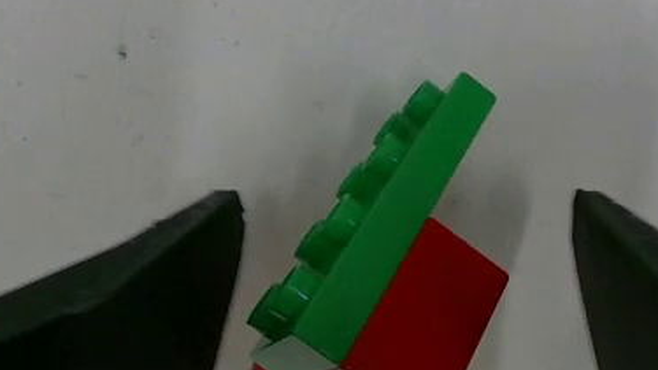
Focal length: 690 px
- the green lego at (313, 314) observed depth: 114 millimetres
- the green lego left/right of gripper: left
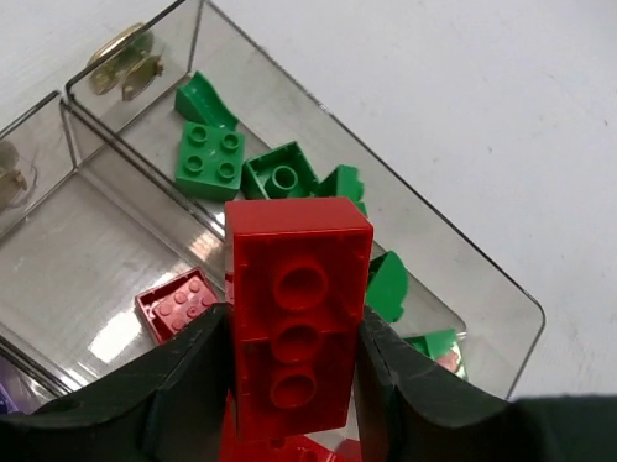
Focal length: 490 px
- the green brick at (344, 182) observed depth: 208 millimetres
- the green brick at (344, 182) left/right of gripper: right
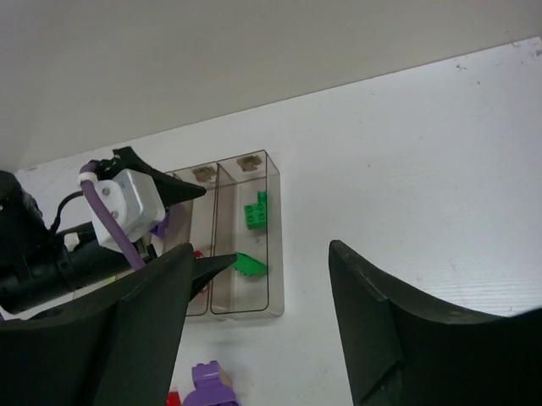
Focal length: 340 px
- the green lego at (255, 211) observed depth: 492 millimetres
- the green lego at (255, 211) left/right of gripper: left
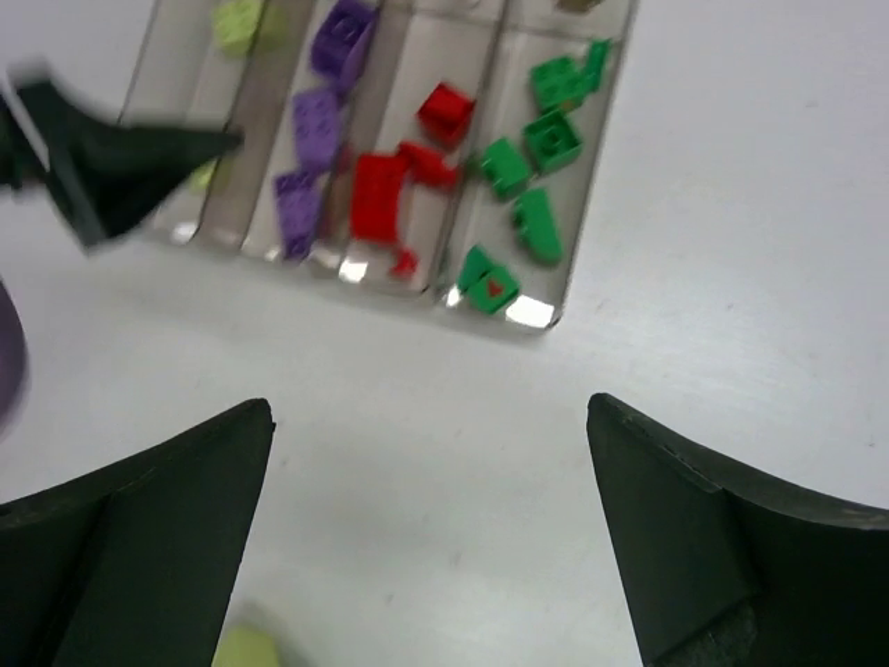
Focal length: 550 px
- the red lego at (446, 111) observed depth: 369 millimetres
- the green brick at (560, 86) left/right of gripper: right
